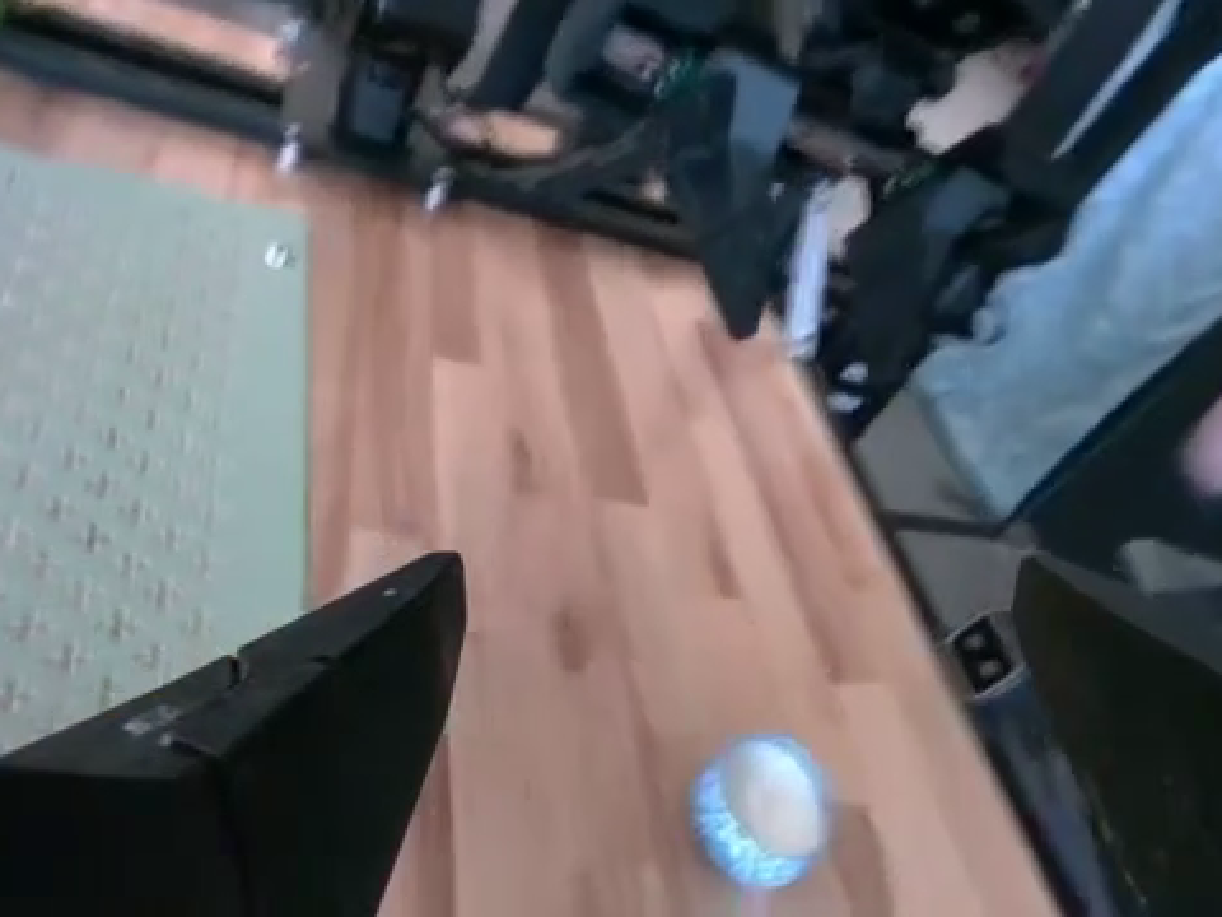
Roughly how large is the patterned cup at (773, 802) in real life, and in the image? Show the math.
Actual size ≈ 6.6 cm
Edges: (714, 862), (813, 763)
Size in the image = √((813 − 714)² + (862 − 763)²) = 140 px
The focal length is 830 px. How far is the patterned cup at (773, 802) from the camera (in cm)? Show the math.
Depth = focal length × actual size ÷ size in the image = 830 × 6.6 ÷ 140 = 39.1 cm
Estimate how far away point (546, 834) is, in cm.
34.5
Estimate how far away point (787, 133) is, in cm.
27.4
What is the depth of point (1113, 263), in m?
2.290
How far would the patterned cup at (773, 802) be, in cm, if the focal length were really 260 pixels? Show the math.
Depth = focal length × actual size ÷ size in the image = 260 × 6.6 ÷ 140 = 12.3 cm
